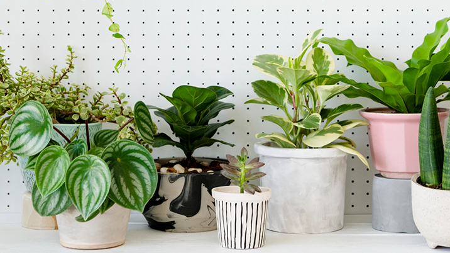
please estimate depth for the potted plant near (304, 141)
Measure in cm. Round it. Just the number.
101

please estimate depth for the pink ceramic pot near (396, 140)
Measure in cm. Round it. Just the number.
101

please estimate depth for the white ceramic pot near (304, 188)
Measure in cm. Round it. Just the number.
100

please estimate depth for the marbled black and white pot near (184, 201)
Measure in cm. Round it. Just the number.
100

